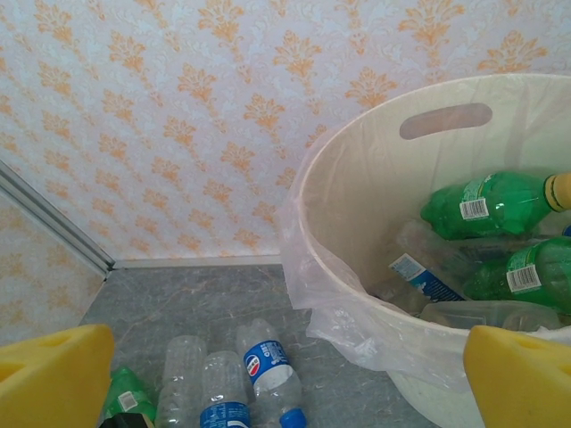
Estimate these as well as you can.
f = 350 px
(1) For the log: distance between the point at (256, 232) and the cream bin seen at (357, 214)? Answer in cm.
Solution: Around 30.7cm.
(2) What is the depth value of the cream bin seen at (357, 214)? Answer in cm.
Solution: Around 39.4cm.
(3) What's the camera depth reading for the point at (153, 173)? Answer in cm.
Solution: Around 60.6cm.
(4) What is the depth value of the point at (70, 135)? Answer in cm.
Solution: Around 58.2cm.
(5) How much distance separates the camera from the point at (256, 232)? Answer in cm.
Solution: Around 66.5cm.
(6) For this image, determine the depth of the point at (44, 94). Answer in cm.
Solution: Around 52.6cm.
